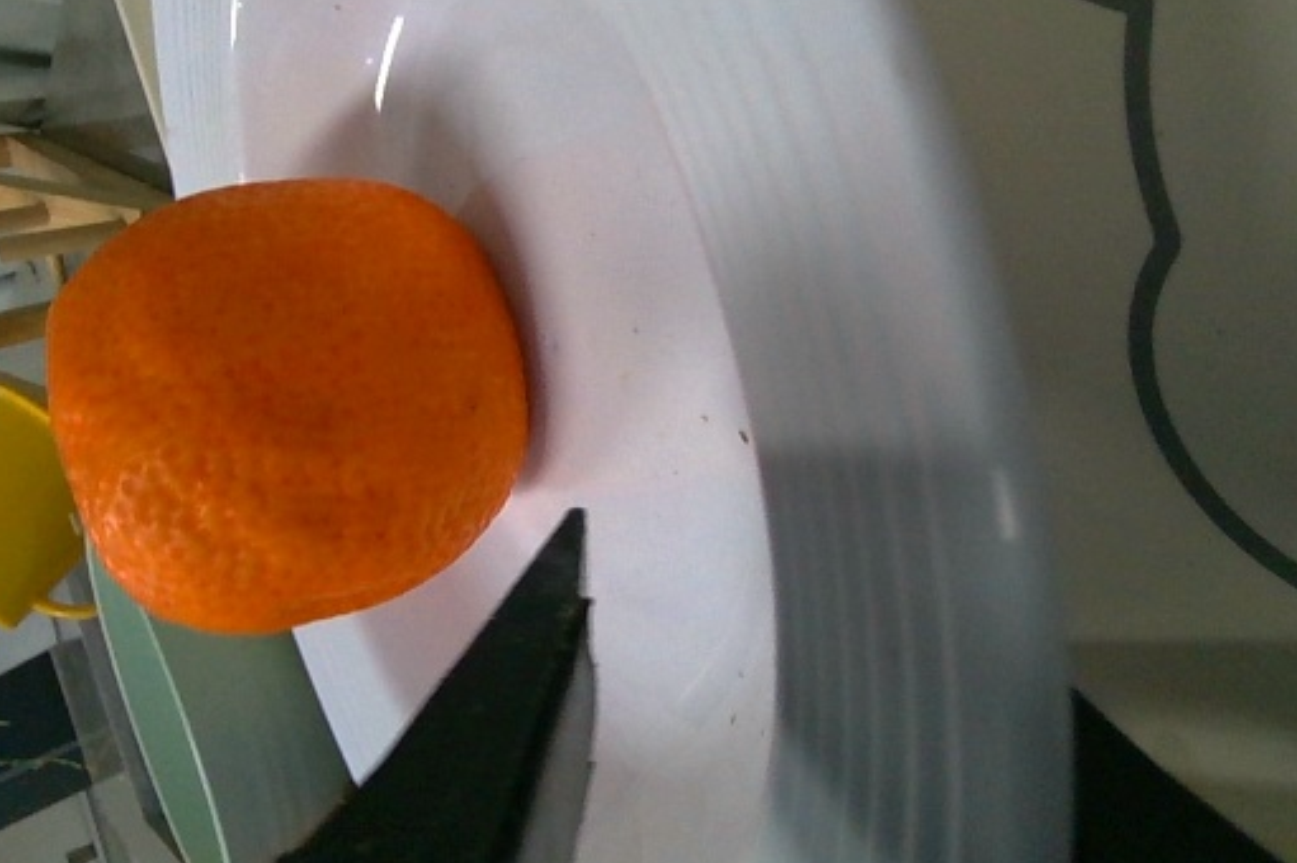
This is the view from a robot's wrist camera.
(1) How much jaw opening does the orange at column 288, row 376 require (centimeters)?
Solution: approx. 6.2 centimeters
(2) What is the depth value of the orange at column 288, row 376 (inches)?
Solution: approx. 5.0 inches
